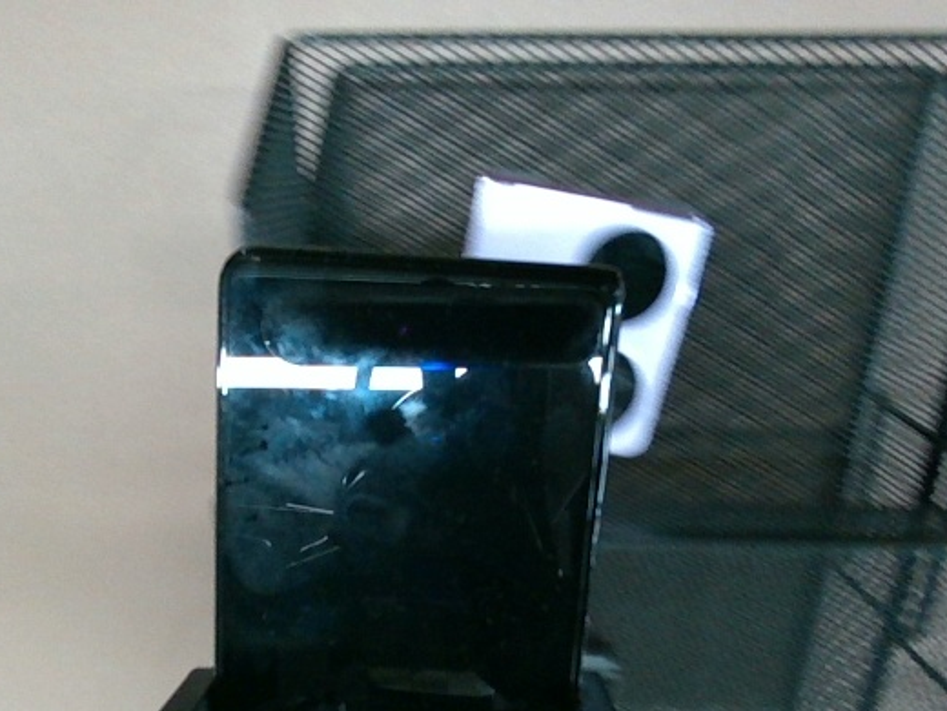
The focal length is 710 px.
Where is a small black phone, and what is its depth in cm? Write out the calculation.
Location: (412, 405)
Opposite edges: (218, 558), (587, 574)
Apparent size = sqrt((587 - 218)**2 + (574 - 558)**2) = 369 px
Real size ~ 7.0 cm
Distance from the camera = focal length * real size / apparent size = 710 * 7.0 / 369 = 13.5 cm
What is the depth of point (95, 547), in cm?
37.3
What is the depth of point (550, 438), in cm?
12.6
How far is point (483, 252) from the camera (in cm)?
23.3
